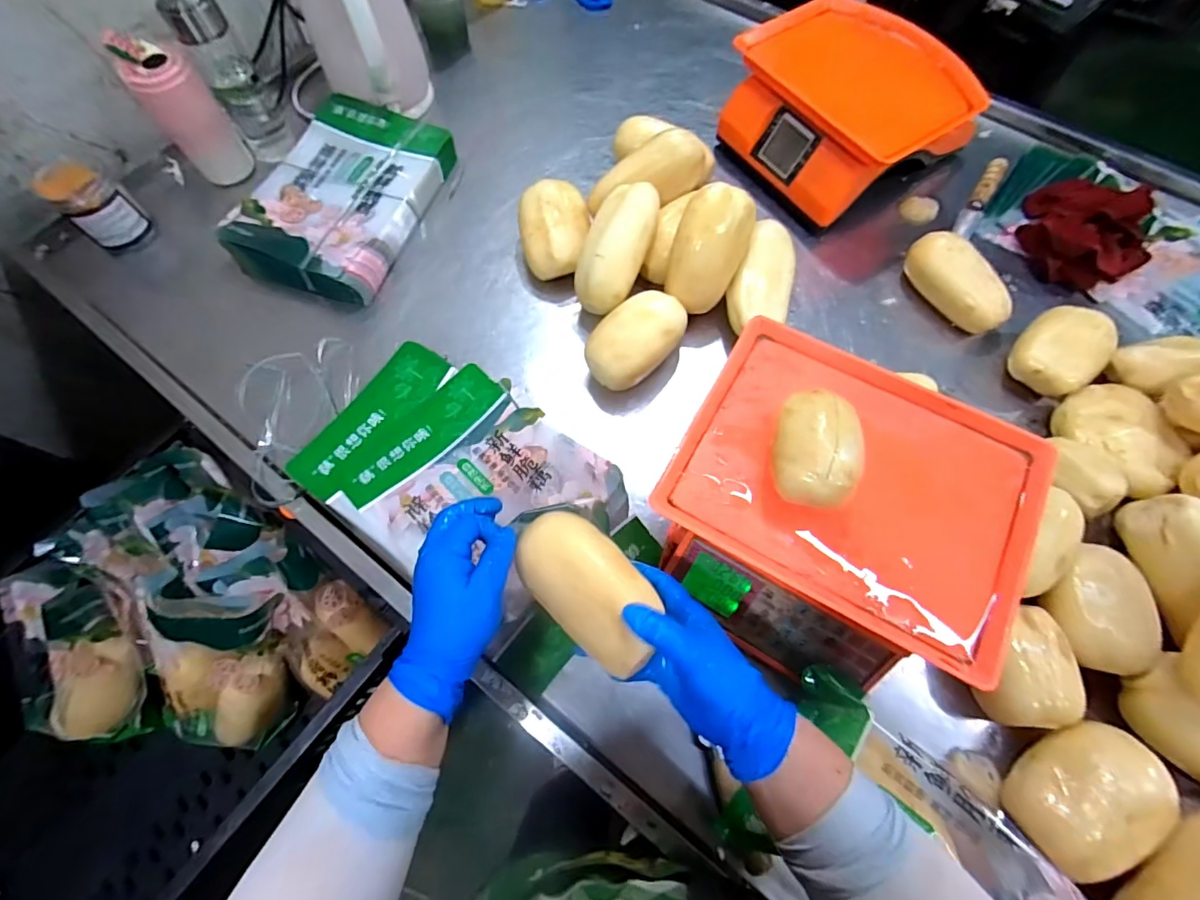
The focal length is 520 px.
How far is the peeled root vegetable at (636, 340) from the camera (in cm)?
62.4
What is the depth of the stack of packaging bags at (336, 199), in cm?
73.0
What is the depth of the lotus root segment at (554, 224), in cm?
68.3
